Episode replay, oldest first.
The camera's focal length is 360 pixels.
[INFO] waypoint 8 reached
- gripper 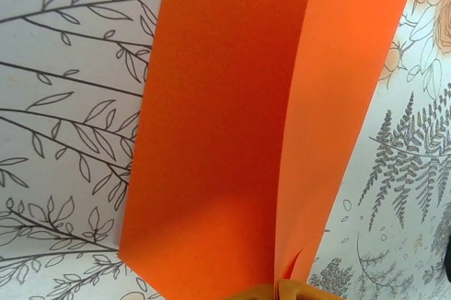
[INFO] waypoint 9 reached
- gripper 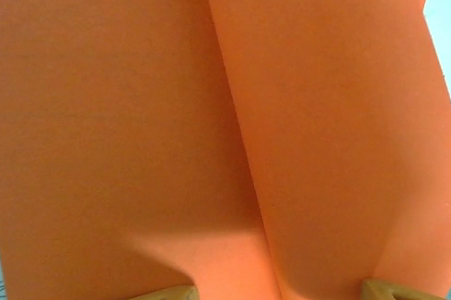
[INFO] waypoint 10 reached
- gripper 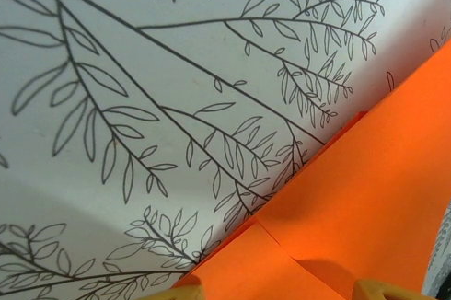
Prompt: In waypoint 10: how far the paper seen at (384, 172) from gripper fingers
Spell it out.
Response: five centimetres

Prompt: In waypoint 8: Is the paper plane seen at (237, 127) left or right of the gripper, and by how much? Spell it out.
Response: one centimetre to the left

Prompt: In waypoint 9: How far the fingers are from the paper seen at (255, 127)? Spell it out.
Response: five centimetres

